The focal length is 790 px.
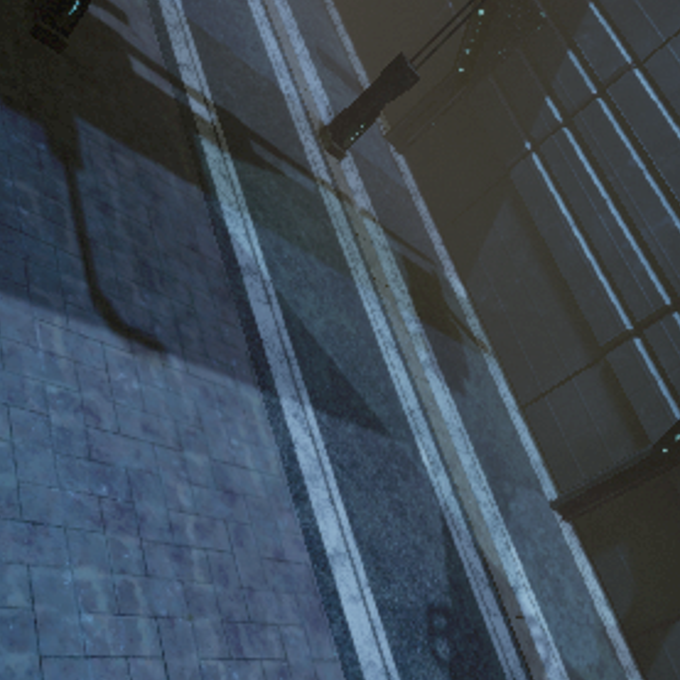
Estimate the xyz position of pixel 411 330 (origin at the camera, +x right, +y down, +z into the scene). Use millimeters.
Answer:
(1479, -62, 16797)

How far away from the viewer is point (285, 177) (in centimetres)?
1635

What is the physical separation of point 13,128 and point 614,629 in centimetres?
1405

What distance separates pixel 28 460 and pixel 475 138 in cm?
1839

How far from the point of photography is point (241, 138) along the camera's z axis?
51.8 feet

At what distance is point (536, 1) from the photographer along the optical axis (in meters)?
22.0

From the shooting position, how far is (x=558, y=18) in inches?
880

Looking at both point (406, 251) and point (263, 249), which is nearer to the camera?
point (263, 249)

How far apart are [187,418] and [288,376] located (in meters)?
2.65

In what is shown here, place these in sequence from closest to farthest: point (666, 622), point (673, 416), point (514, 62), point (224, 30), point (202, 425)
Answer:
point (202, 425), point (666, 622), point (673, 416), point (224, 30), point (514, 62)

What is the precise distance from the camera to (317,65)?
904 inches

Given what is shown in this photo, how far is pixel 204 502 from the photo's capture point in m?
8.59

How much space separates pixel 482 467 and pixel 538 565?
2.19 metres

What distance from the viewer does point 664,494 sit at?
16.4 meters

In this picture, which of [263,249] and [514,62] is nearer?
[263,249]

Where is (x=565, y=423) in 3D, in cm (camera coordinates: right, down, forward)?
(528, 207, 1846)

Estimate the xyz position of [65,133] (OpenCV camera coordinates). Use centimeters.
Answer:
(-363, -257, 1114)

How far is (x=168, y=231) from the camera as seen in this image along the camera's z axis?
11.6 meters

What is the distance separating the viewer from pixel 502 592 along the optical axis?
1271cm

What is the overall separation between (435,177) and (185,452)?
16.4m

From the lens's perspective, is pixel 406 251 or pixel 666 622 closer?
pixel 666 622

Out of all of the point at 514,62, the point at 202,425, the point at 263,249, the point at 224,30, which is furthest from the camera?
the point at 514,62

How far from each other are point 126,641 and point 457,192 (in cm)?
1827
